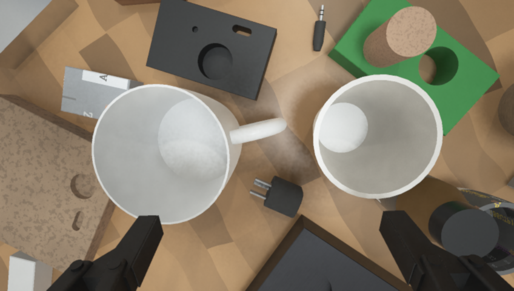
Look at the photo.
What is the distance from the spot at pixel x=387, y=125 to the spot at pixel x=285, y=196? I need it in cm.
Around 10 centimetres
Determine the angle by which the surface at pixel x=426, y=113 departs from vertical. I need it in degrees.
Around 7 deg
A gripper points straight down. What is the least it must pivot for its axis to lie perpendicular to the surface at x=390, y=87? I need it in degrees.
Around 83 deg
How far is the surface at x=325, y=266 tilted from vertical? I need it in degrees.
Around 90 deg
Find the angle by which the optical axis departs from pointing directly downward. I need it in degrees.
Around 9 deg
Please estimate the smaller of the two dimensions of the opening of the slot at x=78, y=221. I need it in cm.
Around 1 centimetre
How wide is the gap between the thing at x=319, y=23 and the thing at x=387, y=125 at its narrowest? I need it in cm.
Around 5 centimetres
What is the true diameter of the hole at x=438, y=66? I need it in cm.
Around 3 centimetres
